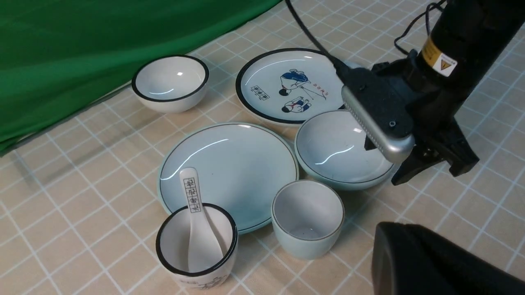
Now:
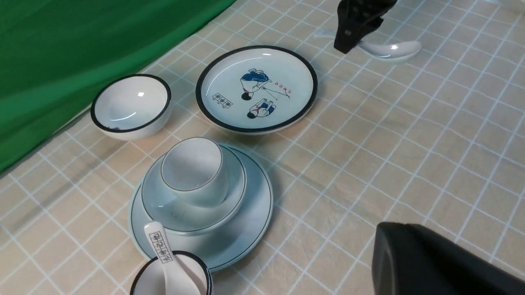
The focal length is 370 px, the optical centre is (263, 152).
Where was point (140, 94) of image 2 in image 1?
[179, 73]
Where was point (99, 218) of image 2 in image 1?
[128, 180]
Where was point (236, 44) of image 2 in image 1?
[272, 42]
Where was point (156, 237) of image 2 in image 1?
[189, 182]
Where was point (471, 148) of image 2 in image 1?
[498, 152]
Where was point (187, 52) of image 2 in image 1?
[225, 45]
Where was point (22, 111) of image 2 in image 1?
[68, 75]
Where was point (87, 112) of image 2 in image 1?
[126, 87]
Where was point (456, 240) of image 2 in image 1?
[479, 233]
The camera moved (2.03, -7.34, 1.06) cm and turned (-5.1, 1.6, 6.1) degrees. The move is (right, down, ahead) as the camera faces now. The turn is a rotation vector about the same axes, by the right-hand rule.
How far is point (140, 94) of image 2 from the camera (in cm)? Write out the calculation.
Match in image 1: (179, 73)
Lens distortion: small
Without the rotation = (179, 73) rotated by (5.1, -1.6, -6.1) degrees = (156, 47)
Parallax in y = 47 - 94 = -47 px
Pixels from centre = 47 - 152 = -105 px
Depth = (focal length × move down - pixels from centre × move ahead) / parallax = (370 × (-7.34) - (-105) × 1.06) / (-47) = (-2715.8 - (-111.3)) / (-47) = -2604.5 / (-47) = 55.4 cm
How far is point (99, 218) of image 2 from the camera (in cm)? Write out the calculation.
Match in image 1: (128, 180)
Lens distortion: small
Without the rotation = (128, 180) rotated by (5.1, -1.6, -6.1) degrees = (119, 162)
Parallax in y = 162 - 218 = -56 px
Pixels from centre = 162 - 152 = 10 px
Depth = (focal length × move down - pixels from centre × move ahead) / parallax = (370 × (-7.34) - 10 × 1.06) / (-56) = (-2715.8 - 10.6) / (-56) = -2726.4 / (-56) = 48.7 cm
